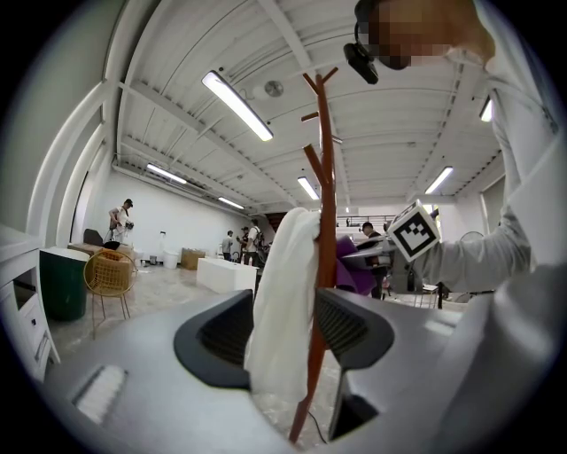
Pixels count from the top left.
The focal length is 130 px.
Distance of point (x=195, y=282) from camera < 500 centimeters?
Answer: Yes.
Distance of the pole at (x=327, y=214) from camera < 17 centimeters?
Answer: No.
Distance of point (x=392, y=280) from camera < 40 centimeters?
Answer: Yes.
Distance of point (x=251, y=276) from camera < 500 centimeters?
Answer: Yes.
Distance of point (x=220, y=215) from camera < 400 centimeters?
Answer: No.
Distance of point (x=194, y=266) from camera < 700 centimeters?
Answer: Yes.
